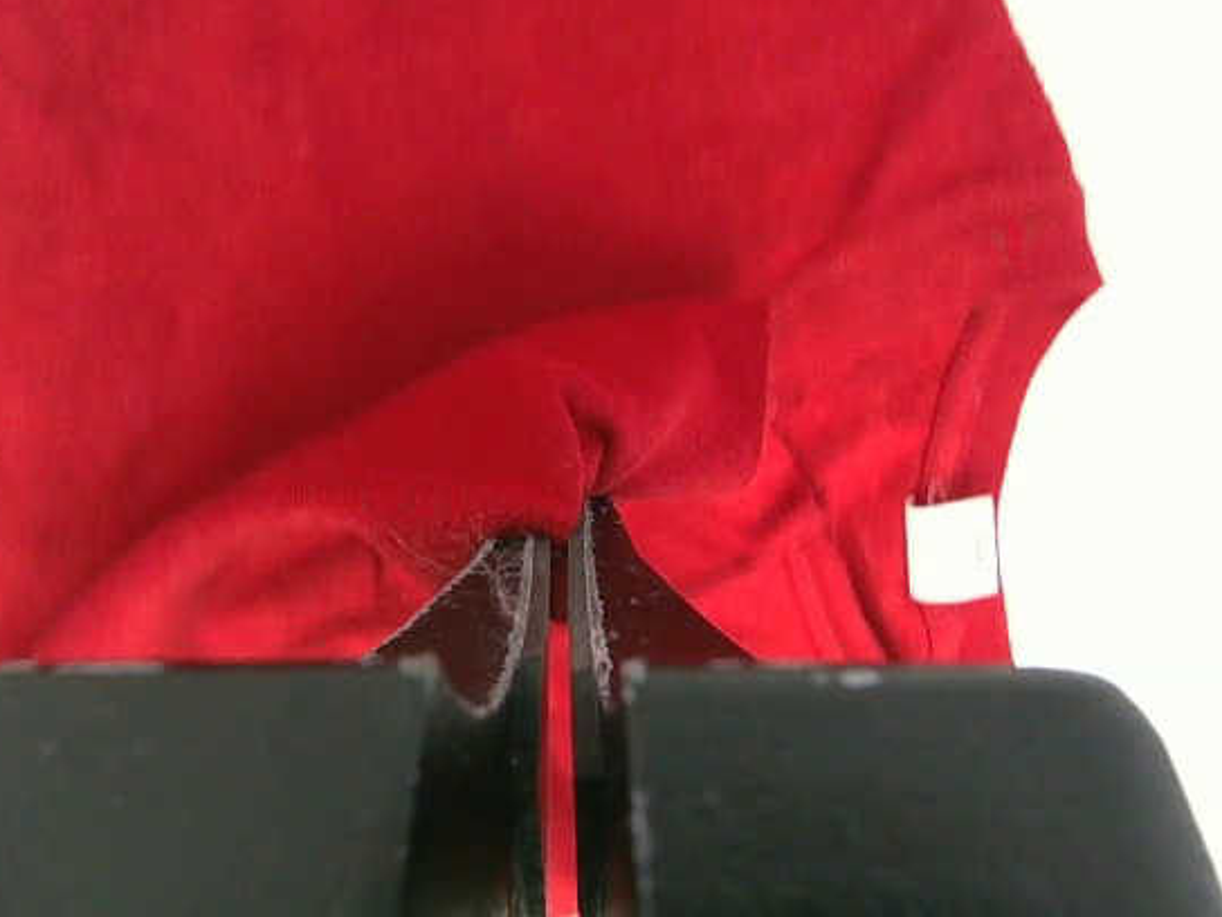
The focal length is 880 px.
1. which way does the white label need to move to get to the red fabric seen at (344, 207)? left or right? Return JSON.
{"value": "left"}
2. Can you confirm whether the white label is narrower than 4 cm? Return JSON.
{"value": true}
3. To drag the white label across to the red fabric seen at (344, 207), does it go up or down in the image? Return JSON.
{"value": "up"}
